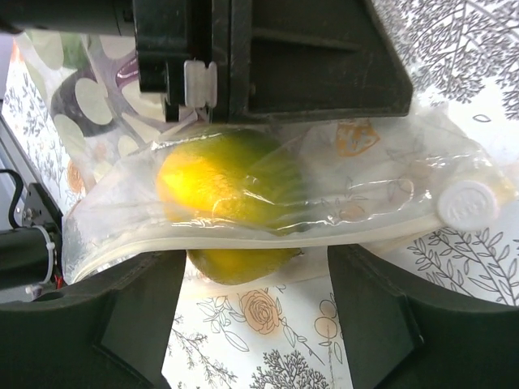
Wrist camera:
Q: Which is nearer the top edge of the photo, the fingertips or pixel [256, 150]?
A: Pixel [256, 150].
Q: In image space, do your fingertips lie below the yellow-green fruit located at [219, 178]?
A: Yes.
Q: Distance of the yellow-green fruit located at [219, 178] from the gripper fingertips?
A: 4.0 centimetres.
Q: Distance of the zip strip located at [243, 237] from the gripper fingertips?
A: 2.8 centimetres.
